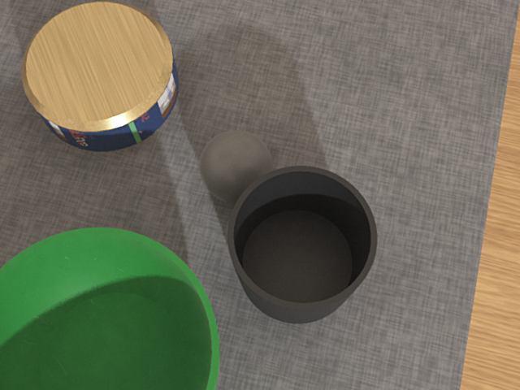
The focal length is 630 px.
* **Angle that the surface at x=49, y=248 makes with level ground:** 87 degrees
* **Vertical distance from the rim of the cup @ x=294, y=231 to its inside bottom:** 5 centimeters
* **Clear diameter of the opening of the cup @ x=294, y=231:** 6 centimeters
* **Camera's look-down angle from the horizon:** 70 degrees
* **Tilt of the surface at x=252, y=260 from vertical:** 90 degrees
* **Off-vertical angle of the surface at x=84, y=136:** 0 degrees
